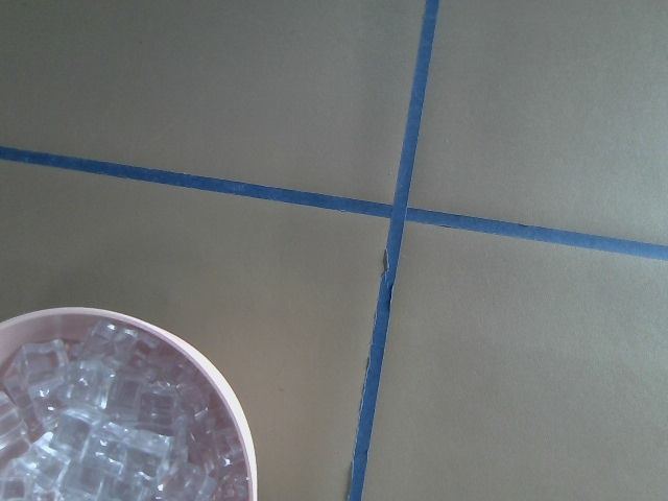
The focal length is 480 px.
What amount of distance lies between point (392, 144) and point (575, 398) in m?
0.222

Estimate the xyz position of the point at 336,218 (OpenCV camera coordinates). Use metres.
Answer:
(0.001, -0.022, 0.357)

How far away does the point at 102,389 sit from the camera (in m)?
0.294

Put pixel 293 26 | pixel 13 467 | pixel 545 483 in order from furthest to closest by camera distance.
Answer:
1. pixel 293 26
2. pixel 545 483
3. pixel 13 467

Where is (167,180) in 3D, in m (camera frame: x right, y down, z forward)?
(-0.128, -0.052, 0.367)

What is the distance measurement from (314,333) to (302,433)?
0.071 m

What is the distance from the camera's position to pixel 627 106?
35.4 centimetres

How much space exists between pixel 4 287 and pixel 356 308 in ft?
0.876

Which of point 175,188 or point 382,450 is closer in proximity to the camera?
point 382,450

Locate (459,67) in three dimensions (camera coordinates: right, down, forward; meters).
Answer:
(0.094, -0.137, 0.364)

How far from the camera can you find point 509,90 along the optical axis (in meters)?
0.360

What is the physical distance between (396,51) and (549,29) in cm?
11.6

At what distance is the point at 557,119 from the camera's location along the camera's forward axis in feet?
1.167

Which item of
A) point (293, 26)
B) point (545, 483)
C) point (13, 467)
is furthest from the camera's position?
point (293, 26)

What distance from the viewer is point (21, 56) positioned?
15.13 inches

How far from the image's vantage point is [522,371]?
34.0cm

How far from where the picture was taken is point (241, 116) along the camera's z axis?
369 mm

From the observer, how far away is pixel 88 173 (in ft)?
1.217

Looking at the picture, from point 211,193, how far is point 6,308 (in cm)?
17.7

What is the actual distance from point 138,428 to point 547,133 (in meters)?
0.343

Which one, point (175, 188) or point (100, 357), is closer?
point (100, 357)

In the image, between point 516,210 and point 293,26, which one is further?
point 293,26

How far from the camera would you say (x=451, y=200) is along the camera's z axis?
35.4 cm
